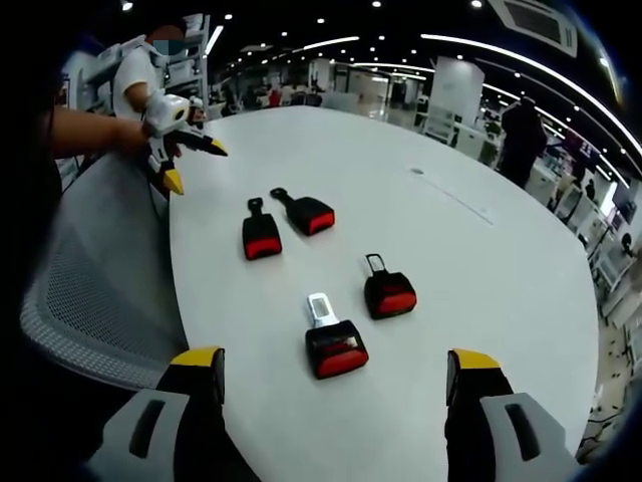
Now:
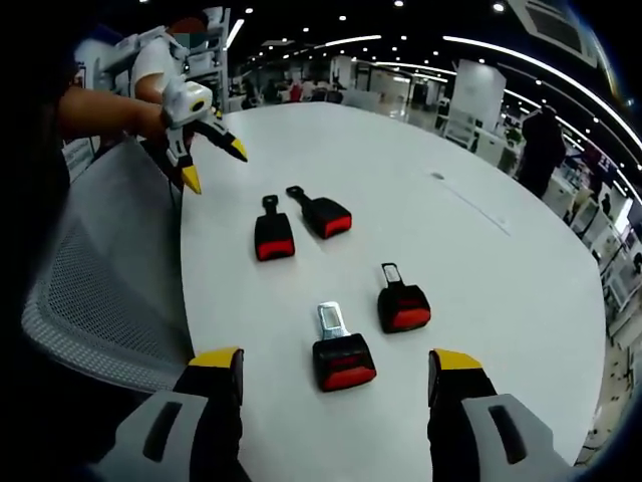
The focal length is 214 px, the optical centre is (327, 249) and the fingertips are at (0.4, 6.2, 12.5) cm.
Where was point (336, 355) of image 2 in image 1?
[328, 342]
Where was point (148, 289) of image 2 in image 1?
[141, 292]
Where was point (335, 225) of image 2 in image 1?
[319, 222]
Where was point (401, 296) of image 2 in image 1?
[386, 284]
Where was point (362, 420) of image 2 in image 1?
[357, 405]
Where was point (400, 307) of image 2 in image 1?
[386, 294]
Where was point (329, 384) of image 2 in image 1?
[323, 370]
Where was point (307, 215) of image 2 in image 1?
[291, 214]
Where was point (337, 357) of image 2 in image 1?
[329, 343]
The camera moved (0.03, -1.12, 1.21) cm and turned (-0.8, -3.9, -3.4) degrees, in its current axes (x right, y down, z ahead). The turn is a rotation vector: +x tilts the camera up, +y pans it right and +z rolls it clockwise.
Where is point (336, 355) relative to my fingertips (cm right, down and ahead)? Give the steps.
Same point in image 1: (328, 342)
Lens distortion: too large to triangulate
Estimated depth: about 17.0 cm
Right of the camera: about 0.8 cm
Down from the camera: about 9.3 cm
Offset = (right, down, depth) - fingertips = (0.8, 9.3, 17.0) - (0.4, 6.2, 12.5) = (0.4, 3.1, 4.5) cm
Would closing now pinch that exact spot? no
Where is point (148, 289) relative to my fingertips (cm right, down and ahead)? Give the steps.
Same point in image 1: (141, 292)
Lens distortion: too large to triangulate
Estimated depth: about 19.6 cm
Right of the camera: about -22.5 cm
Down from the camera: about 5.1 cm
Offset = (right, down, depth) - fingertips = (-22.5, 5.1, 19.6) - (0.4, 6.2, 12.5) = (-22.9, -1.1, 7.1) cm
Would closing now pinch that exact spot? no
